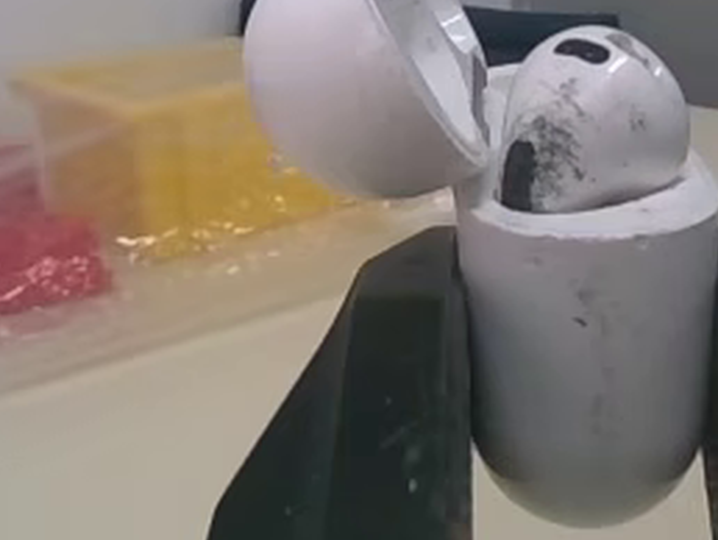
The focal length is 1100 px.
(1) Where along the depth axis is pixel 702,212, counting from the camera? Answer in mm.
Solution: 75
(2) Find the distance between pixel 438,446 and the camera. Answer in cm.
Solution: 6.6
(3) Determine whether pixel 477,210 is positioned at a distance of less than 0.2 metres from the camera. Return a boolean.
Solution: true
